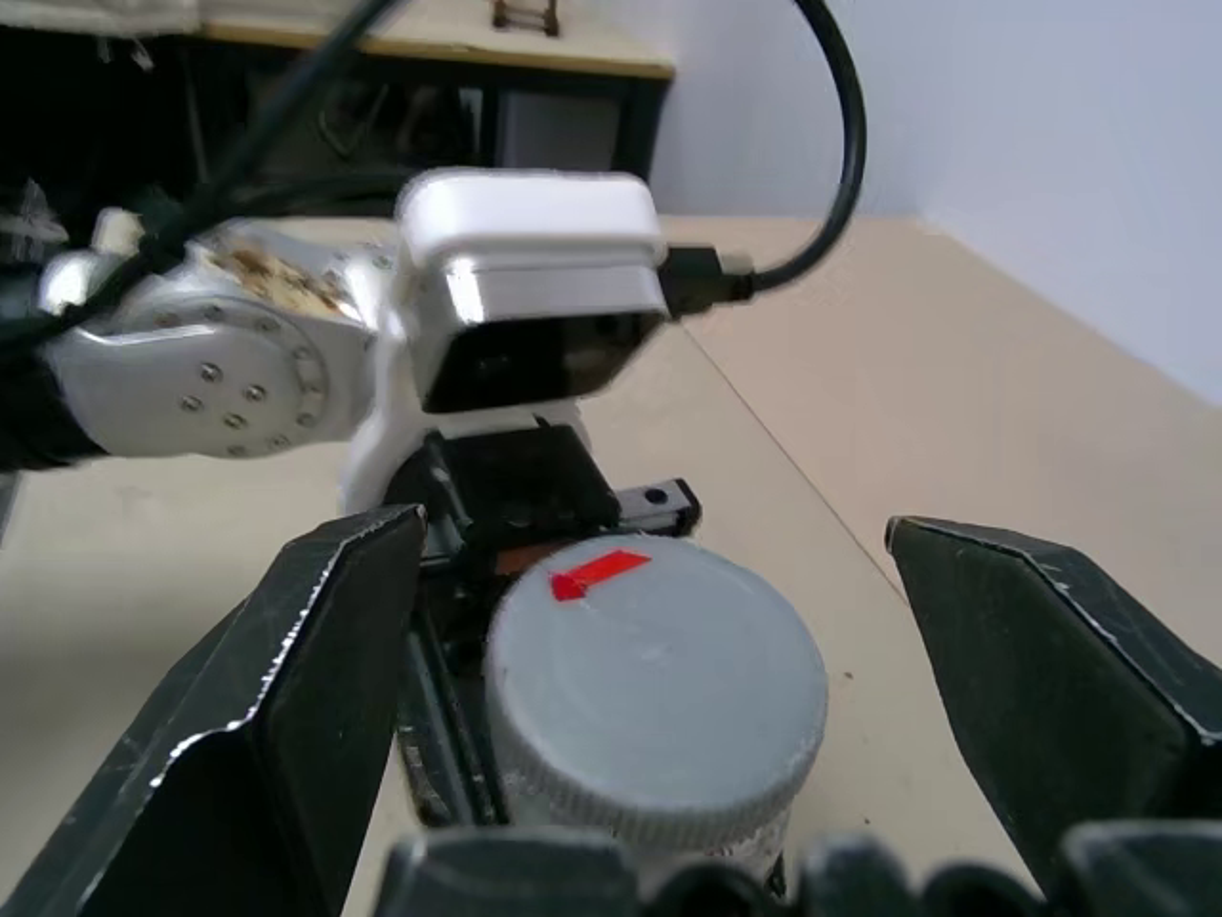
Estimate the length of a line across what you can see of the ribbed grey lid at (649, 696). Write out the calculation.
Real size ≈ 4.6 cm
Endpoints: (485, 649), (819, 745)
Apparent size = sqrt((819 - 485)^2 + (745 - 649)^2) = 348 px
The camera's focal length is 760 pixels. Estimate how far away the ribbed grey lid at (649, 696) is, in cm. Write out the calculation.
Depth = focal length * real size / apparent size = 760 * 4.6 / 348 = 10.0 cm
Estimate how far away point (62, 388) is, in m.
0.20
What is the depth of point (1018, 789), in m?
0.08
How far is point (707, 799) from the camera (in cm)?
8.9
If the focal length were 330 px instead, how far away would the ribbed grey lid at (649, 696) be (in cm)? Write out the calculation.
Depth = focal length * real size / apparent size = 330 * 4.6 / 348 = 4.4 cm
